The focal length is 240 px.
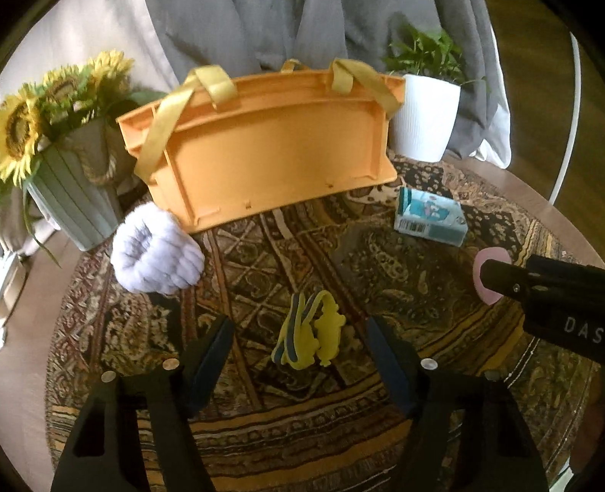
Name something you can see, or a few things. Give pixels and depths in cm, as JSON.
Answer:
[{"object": "yellow rubbery figures", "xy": [310, 335], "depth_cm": 12.8}]

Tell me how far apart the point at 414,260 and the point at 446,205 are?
72 millimetres

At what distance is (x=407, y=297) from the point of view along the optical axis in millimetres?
162

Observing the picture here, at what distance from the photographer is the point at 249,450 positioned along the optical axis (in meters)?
0.09

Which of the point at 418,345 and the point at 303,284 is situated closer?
the point at 418,345

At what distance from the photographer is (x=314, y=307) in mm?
136

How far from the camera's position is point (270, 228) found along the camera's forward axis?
230 millimetres

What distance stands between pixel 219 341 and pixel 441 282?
17.0cm

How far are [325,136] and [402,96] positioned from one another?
0.10m

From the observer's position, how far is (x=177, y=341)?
142mm

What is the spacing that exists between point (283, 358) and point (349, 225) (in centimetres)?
15.0

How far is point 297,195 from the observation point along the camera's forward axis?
0.25 m

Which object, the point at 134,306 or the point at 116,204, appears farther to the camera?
the point at 116,204

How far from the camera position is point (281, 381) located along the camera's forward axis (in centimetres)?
12.3

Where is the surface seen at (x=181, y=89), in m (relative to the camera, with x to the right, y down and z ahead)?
(-0.092, -0.123, 0.134)

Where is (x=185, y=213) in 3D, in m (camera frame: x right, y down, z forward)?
(-0.116, -0.033, 0.212)

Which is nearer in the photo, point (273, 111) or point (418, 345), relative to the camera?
point (418, 345)

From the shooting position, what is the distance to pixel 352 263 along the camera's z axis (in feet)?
0.63
